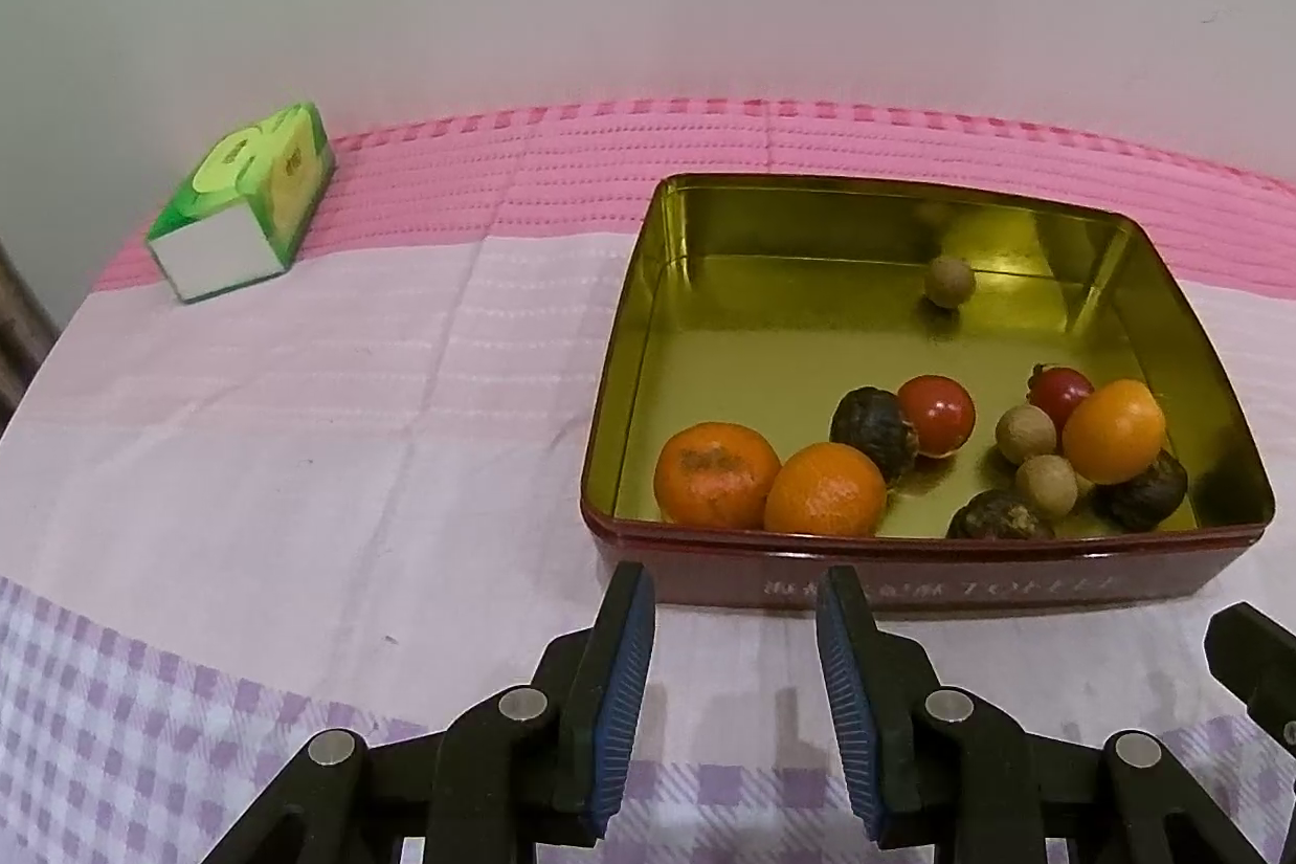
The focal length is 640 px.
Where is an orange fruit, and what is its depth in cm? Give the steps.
Pixel: (829, 491)
Edge pixels: (774, 484), (887, 493)
Apparent span = sqrt((887 - 774)^2 + (493 - 484)^2) = 113 px
Real span ≈ 3.3 cm
Depth = focal length * real span / apparent span = 640 * 3.3 / 113 = 18.7 cm
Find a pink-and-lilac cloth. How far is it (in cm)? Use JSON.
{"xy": [265, 515], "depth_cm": 22.2}
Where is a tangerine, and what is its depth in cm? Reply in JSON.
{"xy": [1114, 435], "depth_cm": 19.3}
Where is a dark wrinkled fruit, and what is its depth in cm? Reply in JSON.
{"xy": [870, 420], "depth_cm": 20.3}
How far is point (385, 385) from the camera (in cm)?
26.4
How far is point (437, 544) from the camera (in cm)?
21.7
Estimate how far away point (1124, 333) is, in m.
0.28
